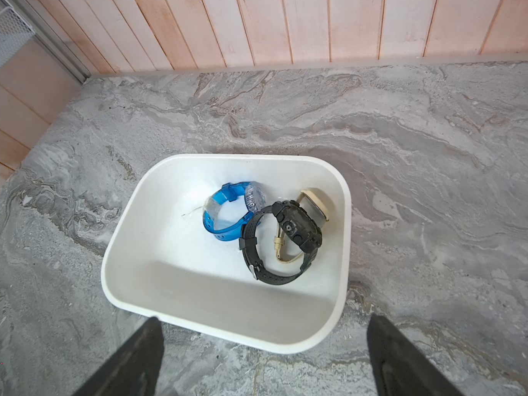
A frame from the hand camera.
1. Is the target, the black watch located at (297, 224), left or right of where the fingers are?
Should be right.
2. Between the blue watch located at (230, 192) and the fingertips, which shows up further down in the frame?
In the frame, the fingertips appear further down.
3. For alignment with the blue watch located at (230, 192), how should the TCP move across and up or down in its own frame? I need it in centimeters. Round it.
Shift 5cm to the left and 6cm down.
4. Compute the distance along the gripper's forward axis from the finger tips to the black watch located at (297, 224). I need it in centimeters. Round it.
About 13cm, forward only.
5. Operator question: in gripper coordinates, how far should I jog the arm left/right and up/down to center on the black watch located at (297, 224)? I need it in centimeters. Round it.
Shift 2cm to the right and 5cm down.
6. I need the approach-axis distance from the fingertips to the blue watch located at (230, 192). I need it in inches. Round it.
9in or so.
